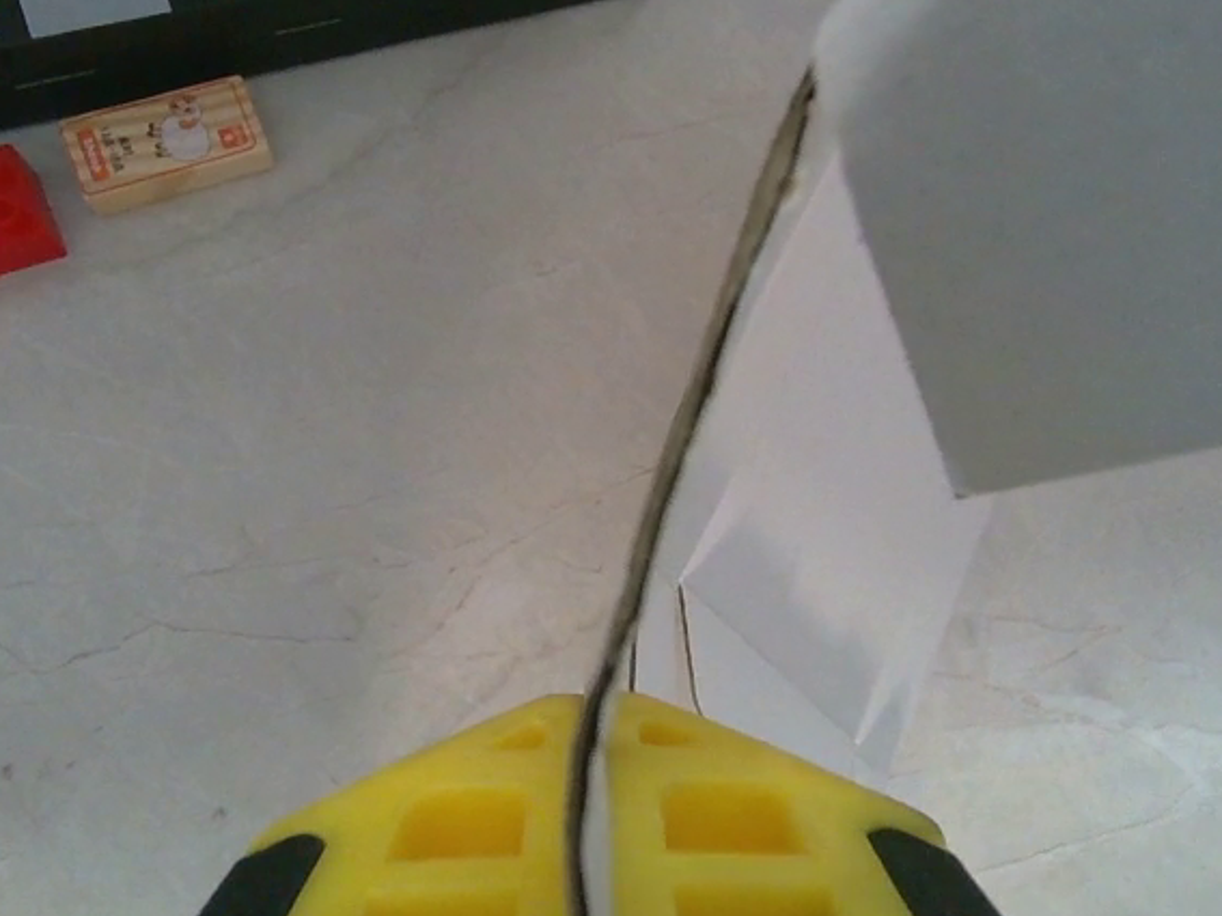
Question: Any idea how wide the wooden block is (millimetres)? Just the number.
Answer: 32

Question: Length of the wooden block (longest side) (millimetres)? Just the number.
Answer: 58

